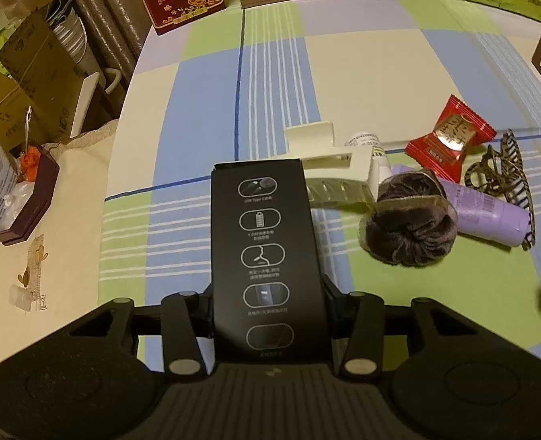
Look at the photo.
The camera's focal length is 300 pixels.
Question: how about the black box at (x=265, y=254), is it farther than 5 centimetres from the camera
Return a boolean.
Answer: true

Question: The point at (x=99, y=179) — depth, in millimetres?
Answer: 608

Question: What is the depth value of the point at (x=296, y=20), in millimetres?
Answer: 302

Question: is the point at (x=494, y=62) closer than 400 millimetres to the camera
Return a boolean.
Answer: true

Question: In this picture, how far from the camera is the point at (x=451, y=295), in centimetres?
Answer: 16.5

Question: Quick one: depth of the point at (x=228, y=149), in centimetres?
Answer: 23.8

